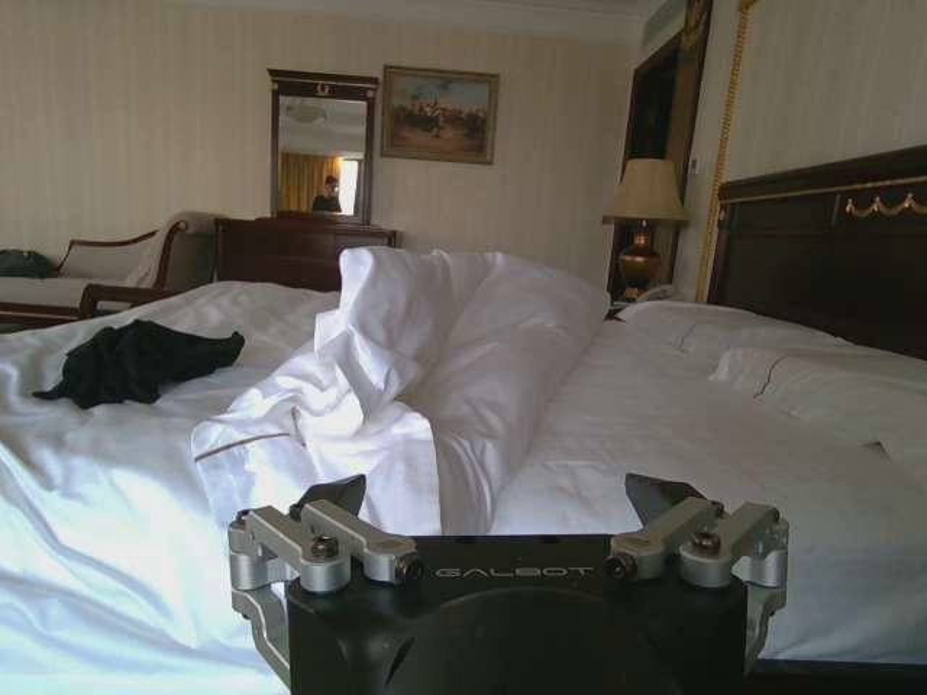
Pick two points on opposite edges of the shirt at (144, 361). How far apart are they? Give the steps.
True size ≈ 28.4 cm
Edge pixels: (62, 369), (241, 353)
Apparent size = √((241 − 62)² + (369 − 353)²) = 180 px
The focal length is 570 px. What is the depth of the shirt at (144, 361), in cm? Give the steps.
Depth = focal length × true size ÷ apparent size = 570 × 28.4 ÷ 180 = 89.9 cm
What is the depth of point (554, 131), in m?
4.048
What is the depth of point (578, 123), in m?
4.044
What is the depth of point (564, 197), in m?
4.146
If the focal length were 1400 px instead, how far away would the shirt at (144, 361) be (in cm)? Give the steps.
Depth = focal length × true size ÷ apparent size = 1400 × 28.4 ÷ 180 = 220.9 cm
